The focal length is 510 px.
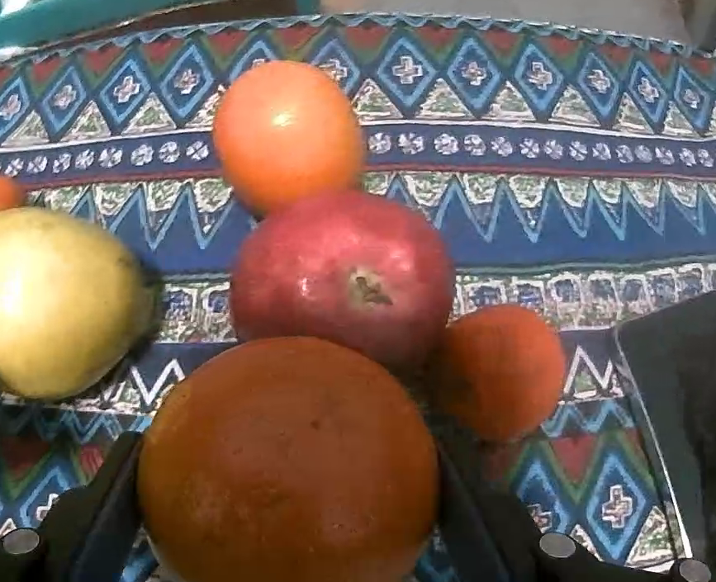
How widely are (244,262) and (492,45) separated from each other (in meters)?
0.187

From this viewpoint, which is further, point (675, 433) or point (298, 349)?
point (675, 433)

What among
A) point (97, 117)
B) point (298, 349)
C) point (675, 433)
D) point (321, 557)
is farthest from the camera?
point (97, 117)

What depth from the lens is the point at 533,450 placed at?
0.574 feet

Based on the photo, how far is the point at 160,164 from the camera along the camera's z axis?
0.219 meters

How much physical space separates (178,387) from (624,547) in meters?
0.169

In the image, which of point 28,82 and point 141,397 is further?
point 28,82

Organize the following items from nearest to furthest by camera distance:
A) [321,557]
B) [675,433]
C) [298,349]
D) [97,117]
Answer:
[321,557]
[298,349]
[675,433]
[97,117]

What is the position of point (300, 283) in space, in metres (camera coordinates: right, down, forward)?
(-0.015, -0.002, 0.136)

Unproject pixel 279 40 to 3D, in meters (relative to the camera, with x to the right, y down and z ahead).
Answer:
(-0.036, -0.128, 0.235)

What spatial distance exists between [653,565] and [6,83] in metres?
0.395

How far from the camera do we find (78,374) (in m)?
0.148

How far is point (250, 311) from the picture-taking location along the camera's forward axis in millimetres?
140

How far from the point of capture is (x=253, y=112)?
0.167 metres

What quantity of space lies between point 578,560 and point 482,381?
0.267ft

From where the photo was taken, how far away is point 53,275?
136 millimetres

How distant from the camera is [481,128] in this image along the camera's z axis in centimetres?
23.2

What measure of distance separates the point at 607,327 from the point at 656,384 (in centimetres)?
3.3

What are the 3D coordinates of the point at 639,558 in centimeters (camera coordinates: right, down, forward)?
(11.2, 9.8, 15.3)

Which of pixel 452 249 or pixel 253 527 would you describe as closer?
pixel 253 527

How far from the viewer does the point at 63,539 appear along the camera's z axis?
67 mm

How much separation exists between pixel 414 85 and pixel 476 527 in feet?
0.684

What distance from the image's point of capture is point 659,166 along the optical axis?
0.760ft
